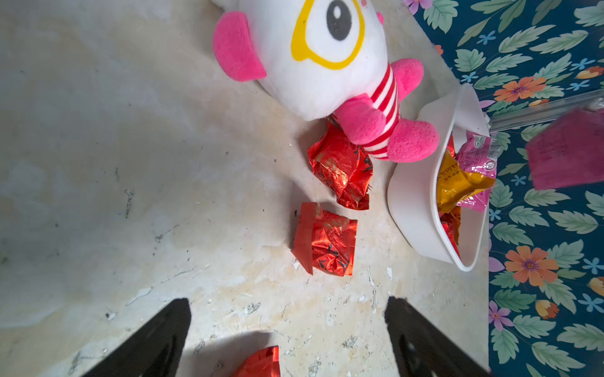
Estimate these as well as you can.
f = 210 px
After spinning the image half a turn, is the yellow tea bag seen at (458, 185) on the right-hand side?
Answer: no
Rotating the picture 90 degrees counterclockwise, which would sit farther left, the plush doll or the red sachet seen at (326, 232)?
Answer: the plush doll
